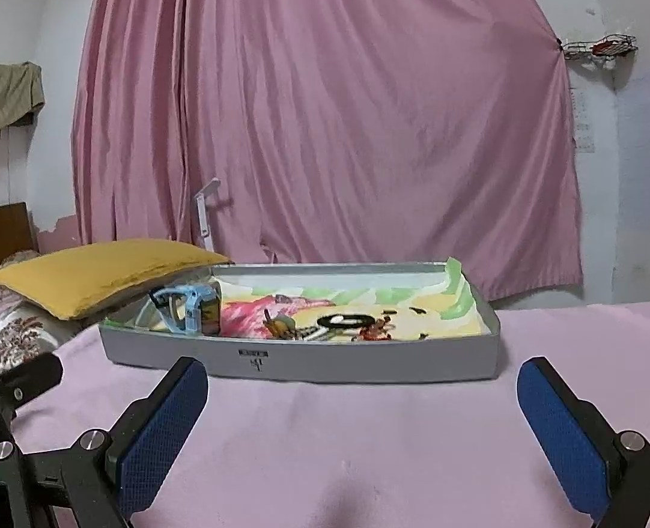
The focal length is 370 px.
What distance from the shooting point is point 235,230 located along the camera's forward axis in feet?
5.243

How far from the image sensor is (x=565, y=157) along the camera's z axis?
1.155 m

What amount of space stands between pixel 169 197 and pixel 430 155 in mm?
1204

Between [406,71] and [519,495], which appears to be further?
[406,71]

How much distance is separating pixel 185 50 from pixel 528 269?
1.769m

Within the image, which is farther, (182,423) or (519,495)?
(519,495)

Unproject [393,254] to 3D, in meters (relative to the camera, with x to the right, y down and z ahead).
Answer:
(0.269, -0.035, 1.433)

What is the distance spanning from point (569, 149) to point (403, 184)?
0.686 m

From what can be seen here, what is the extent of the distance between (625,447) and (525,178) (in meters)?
1.406

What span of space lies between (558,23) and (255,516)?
170.4 cm

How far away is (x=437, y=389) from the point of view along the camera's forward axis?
246mm

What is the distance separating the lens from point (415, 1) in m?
1.159

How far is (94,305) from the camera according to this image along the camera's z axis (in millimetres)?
573

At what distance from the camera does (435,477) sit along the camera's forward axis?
0.164 metres

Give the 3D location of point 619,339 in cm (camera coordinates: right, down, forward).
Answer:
(27.4, 7.4, 26.0)

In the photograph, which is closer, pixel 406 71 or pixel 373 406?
pixel 373 406

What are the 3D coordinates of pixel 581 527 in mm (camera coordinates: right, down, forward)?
(113, 123, 105)

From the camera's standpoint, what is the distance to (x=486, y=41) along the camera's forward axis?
1.111 metres

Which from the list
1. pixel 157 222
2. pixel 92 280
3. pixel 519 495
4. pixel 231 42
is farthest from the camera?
pixel 157 222

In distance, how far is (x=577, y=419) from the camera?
2.62 inches

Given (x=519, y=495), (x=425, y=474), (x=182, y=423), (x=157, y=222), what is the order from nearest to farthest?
(x=182, y=423) → (x=519, y=495) → (x=425, y=474) → (x=157, y=222)

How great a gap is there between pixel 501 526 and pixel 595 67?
164.5 cm

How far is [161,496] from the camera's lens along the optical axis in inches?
6.09
